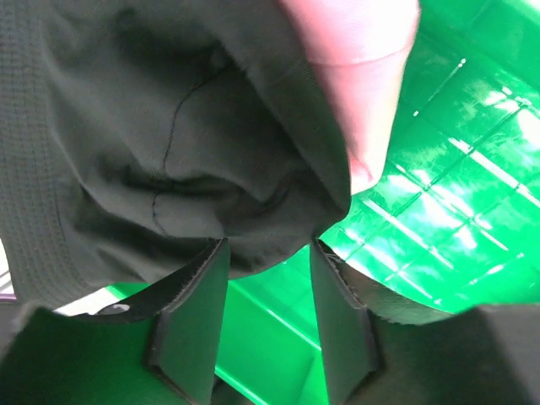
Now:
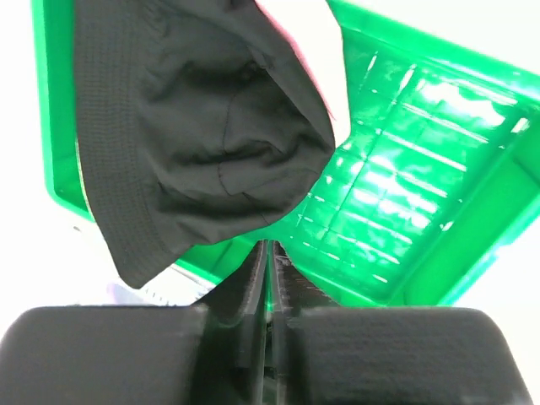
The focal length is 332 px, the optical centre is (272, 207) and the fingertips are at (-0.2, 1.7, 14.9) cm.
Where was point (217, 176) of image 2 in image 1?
[151, 213]
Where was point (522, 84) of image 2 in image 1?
out of view
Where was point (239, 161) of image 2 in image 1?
[187, 199]
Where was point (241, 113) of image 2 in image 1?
[195, 130]
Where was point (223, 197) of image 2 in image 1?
[164, 237]
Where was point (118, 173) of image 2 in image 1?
[22, 158]
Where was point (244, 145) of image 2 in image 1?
[197, 178]
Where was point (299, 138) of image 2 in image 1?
[292, 184]
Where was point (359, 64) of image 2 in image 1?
[427, 74]
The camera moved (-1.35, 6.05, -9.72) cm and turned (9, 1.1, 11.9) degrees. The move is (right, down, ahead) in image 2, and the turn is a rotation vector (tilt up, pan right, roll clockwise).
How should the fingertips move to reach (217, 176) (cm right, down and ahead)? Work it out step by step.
Same point in image 1: (151, 213)
Lens distortion: small
Without the rotation = (151, 213) rotated by (-9, -1.1, -11.9) degrees = (151, 292)
Disparity in y = 292 - 176 = 116 px
Pixels from centre = 292 - 207 = 85 px
Depth = (focal length * move down - pixels from centre * move ahead) / disparity = (332 * 6.05 - 85 * (-9.72)) / 116 = (2008.6 - (-826.2)) / 116 = 2834.8 / 116 = 24.4 cm
Right of the camera = (x - centre x) * depth / focal length = (217 - 272) * 24.4 / 332 = -4.0 cm
Down from the camera = (y - centre y) * depth / focal length = (176 - 207) * 24.4 / 332 = -2.3 cm
From the fingertips = (right, down, depth) - fingertips = (-4.0, -2.3, 24.4) - (-0.2, 1.7, 14.9) = (-3.8, -4.0, 9.5) cm
Between the fingers? no
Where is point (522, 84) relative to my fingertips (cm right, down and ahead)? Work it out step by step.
Same point in image 1: out of view, so can't triangulate
Depth ~ 17.1 cm
Right of the camera ~ 13.1 cm
Down from the camera ~ -6.4 cm
From the fingertips = (right, down, depth) - fingertips = (13.1, -6.4, 17.1) - (-0.2, 1.7, 14.9) = (13.3, -8.1, 2.2) cm
Between the fingers? no
